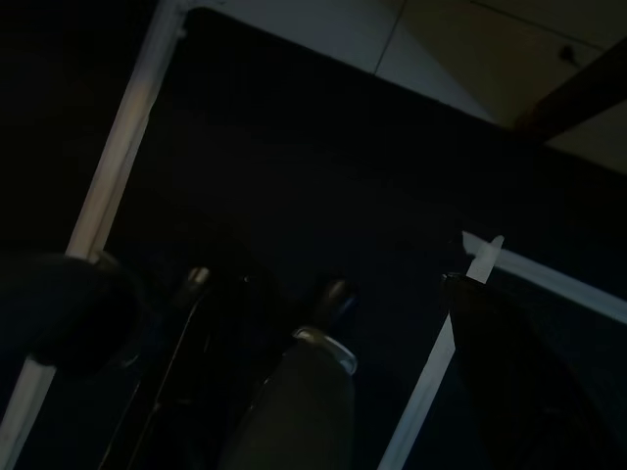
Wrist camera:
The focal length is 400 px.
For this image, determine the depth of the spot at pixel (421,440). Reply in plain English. Roughly 0.662 m.
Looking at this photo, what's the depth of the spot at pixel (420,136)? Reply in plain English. It's about 0.674 m away.
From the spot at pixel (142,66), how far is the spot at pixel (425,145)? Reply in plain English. Approximately 0.521 m.
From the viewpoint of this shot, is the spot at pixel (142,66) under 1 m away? Yes.
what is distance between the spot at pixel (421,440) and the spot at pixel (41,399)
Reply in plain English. Around 0.677 m, point to point.
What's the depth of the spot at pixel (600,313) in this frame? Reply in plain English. It's 0.640 m away.
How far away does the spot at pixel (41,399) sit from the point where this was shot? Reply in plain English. Close to 0.720 m.
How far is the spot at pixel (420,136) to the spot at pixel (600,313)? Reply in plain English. I'd say 0.410 m.
